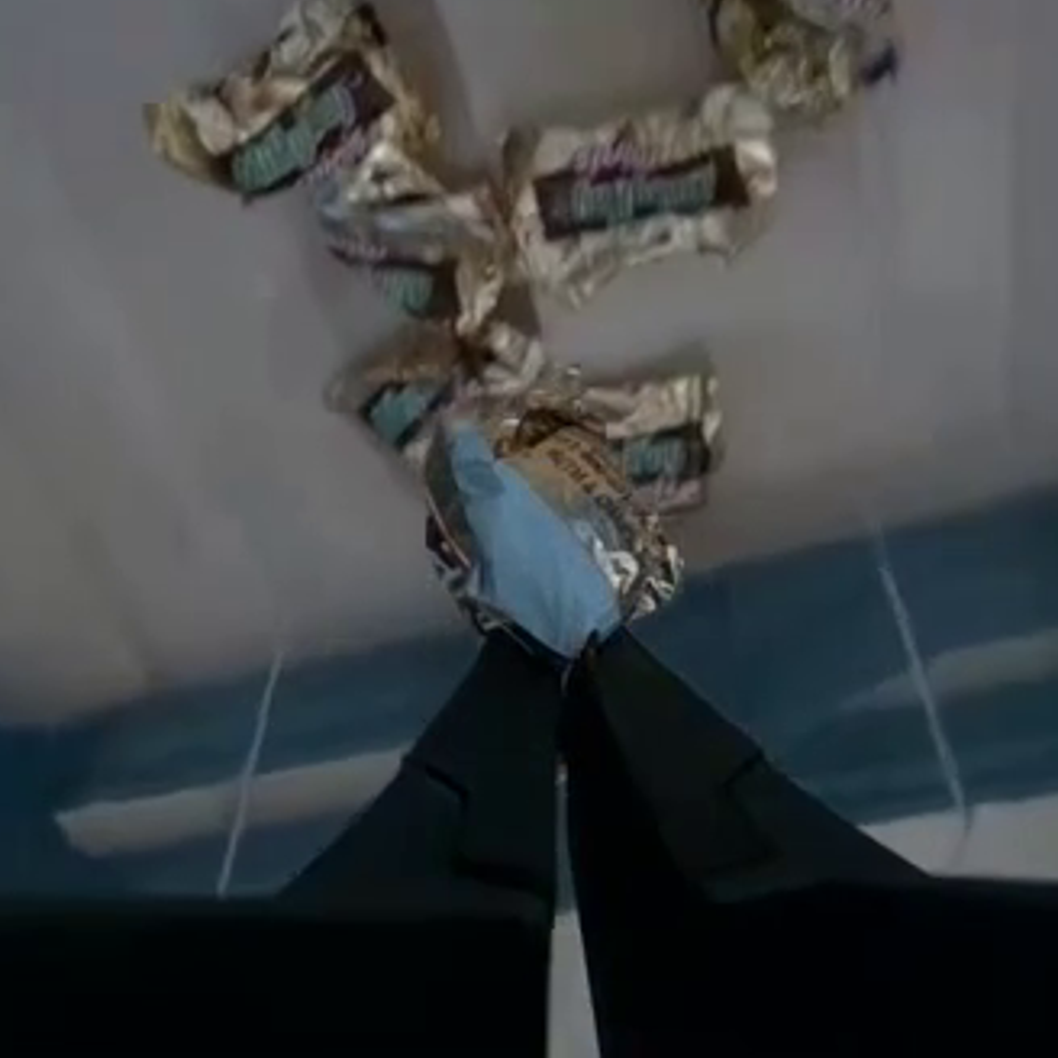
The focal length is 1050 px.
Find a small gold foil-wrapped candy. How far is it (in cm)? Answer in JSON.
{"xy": [408, 230], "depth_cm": 21.0}
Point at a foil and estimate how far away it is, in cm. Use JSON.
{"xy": [643, 188], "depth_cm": 20.5}
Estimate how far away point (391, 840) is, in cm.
6.3
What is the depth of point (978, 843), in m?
0.266
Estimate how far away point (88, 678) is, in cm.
30.0
